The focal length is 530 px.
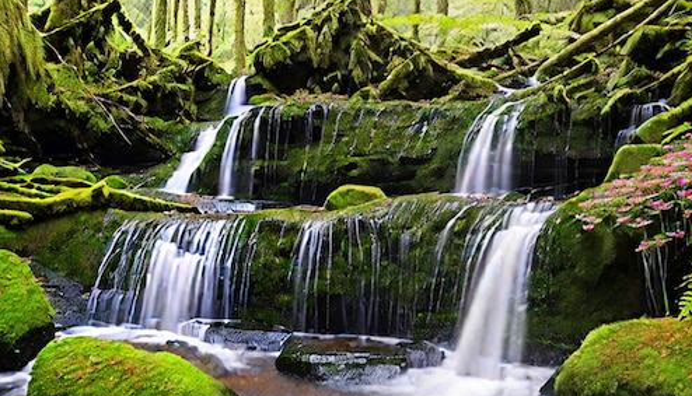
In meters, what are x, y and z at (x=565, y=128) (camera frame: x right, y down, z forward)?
(3.66, -1.17, 9.21)

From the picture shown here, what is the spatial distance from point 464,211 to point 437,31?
1382cm

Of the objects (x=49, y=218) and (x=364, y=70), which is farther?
(x=364, y=70)

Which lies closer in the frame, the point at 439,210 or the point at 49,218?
the point at 439,210

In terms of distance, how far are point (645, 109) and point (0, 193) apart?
9.65 meters

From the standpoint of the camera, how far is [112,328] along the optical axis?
635cm

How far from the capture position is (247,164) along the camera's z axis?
1139 centimetres

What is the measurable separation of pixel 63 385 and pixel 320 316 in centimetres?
310

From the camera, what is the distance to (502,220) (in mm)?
5802

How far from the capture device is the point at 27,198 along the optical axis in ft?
24.3

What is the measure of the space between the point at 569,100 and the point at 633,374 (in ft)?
23.0

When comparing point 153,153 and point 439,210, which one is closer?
point 439,210

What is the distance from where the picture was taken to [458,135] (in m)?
10.1

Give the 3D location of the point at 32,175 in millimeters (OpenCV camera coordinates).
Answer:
(-5040, -362, 8328)

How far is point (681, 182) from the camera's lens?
4.00m

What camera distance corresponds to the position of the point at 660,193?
14.1 ft

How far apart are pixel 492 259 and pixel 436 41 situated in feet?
64.9

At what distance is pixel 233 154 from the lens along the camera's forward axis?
1153 cm

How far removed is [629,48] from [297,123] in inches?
242

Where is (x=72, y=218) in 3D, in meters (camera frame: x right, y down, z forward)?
(-3.93, 0.30, 7.43)

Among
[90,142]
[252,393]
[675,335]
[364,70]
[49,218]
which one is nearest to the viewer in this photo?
[675,335]

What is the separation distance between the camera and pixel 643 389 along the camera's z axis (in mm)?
3169

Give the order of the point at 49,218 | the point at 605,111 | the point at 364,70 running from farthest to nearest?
the point at 364,70, the point at 605,111, the point at 49,218
